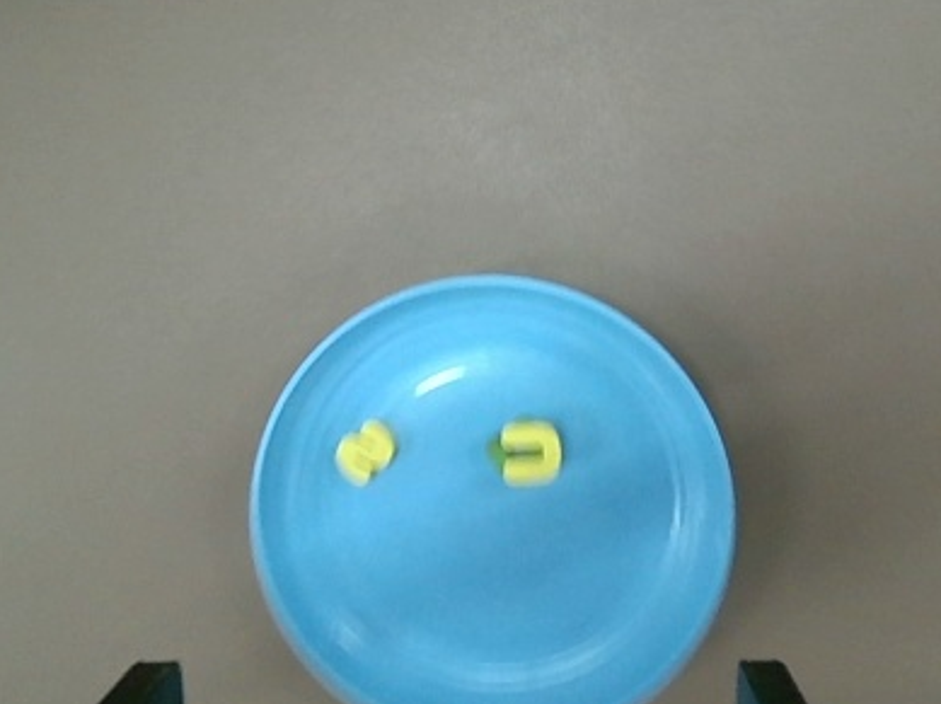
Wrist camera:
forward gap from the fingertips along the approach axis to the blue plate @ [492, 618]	235 millimeters
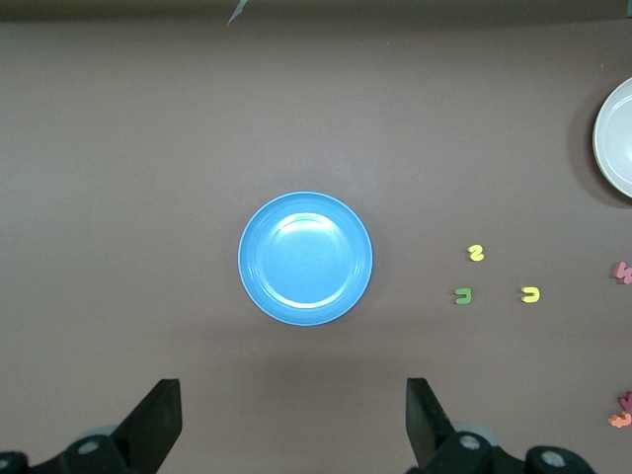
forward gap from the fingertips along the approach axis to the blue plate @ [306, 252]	419 millimeters
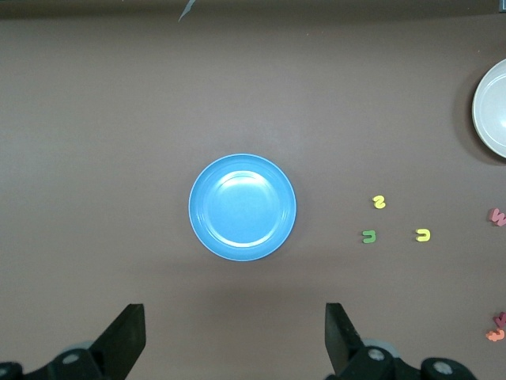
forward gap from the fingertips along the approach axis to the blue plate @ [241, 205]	418 millimeters
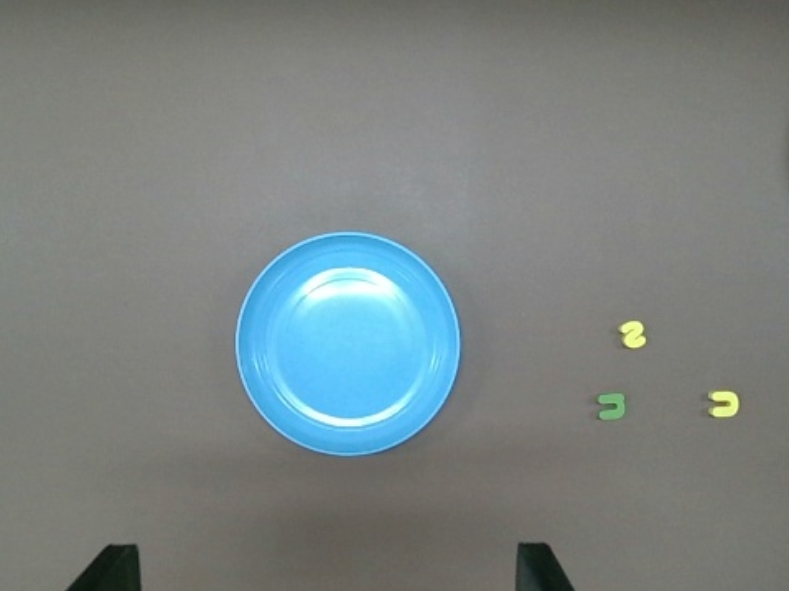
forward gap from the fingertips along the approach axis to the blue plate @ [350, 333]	419 millimeters
